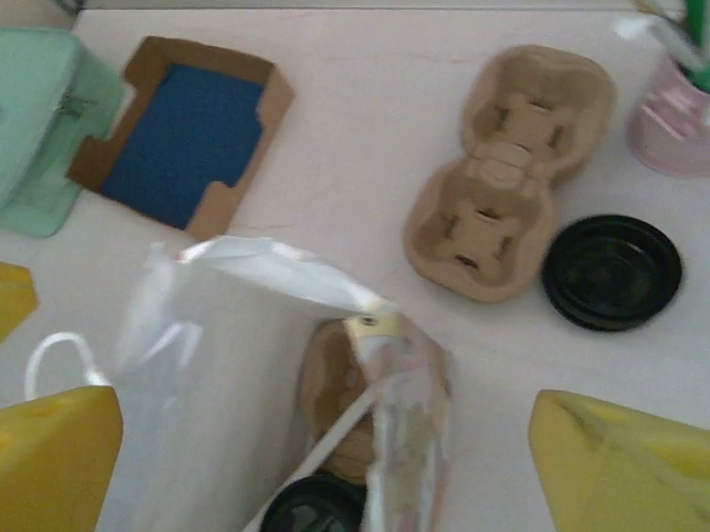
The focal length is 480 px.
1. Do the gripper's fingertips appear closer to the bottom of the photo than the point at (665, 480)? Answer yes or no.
no
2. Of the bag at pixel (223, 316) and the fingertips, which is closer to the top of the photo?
the bag at pixel (223, 316)
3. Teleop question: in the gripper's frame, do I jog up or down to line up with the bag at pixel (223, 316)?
down
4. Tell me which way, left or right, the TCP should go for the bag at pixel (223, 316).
left
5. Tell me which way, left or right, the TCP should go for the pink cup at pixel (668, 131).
right
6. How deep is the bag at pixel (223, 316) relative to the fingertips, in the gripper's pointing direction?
0.157 metres
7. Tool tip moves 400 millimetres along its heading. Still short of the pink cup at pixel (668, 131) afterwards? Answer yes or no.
no
